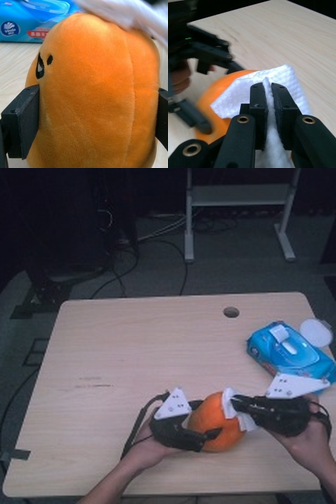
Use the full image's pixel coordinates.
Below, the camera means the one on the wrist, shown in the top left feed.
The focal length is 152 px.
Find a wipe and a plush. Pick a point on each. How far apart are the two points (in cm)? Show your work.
Wipe: pixel (141, 16), depth ≈ 7.3 cm
Plush: pixel (95, 94), depth ≈ 6.4 cm
Offset in the image plane ≈ 4.4 cm
Depth offset = 7.3 − 6.4 = 0.9 cm
Distance = √(offset in the image plane² + depth offset²) = √(4.4² + 0.9²) = 4.5 cm
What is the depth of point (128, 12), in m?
0.072
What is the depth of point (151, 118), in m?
0.068
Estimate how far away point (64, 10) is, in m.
0.319
